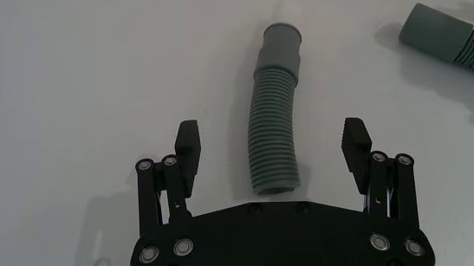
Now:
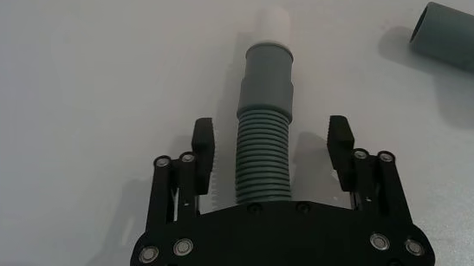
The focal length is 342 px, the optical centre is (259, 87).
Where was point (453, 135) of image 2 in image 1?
[425, 105]
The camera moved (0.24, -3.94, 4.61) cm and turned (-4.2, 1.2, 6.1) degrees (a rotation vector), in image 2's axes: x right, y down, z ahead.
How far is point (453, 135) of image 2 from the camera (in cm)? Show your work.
Same point in image 1: (425, 105)
Lens distortion: small
Corrected for the turn = (425, 105) rotated by (4.2, -1.2, -6.1) degrees = (416, 63)
Parallax in y = 63 − 135 = -72 px
Pixels from centre = 63 − 87 = -24 px
Depth = (focal length × move down − pixels from centre × move ahead) / parallax = (342 × (-3.94) − (-24) × 4.61) / (-72) = (-1347.48 − (-110.64)) / (-72) = -1236.84 / (-72) = 17.2 cm
